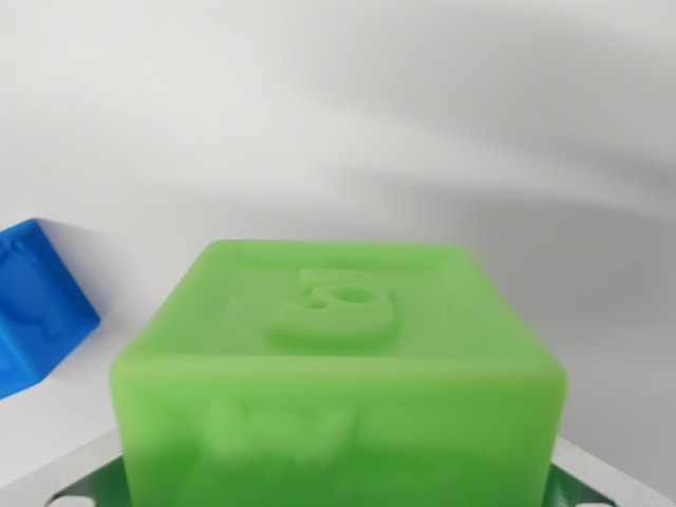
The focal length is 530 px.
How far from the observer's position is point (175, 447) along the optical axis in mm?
73

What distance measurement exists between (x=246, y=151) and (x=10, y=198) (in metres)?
0.102

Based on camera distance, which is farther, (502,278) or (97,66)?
(502,278)

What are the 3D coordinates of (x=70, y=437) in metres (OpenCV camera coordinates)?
(-0.133, 0.088, 0.259)

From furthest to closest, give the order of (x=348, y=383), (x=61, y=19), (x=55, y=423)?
(x=55, y=423) > (x=61, y=19) > (x=348, y=383)

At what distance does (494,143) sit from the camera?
22.0 cm

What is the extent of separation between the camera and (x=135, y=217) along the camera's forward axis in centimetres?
22.9

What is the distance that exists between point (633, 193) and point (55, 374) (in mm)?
269

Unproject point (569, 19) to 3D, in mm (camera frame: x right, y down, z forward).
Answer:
(86, -91, 207)

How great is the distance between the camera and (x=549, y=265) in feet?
0.771

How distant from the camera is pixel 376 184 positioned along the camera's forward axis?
0.225 m

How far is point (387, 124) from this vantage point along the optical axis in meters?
0.218

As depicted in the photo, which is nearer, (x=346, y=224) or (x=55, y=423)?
(x=346, y=224)

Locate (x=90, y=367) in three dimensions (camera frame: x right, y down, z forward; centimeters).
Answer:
(-11.8, 5.2, 24.9)

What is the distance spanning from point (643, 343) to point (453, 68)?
0.496 ft

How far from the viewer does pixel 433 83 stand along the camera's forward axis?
0.700 feet

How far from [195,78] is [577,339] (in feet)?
0.655

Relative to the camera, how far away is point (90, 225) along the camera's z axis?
23.0cm

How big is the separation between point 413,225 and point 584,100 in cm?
8.4

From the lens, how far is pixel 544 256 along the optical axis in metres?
0.234

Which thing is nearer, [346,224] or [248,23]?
[248,23]

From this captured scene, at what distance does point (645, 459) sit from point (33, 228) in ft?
0.988

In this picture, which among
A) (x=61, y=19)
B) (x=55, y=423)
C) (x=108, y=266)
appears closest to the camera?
(x=61, y=19)
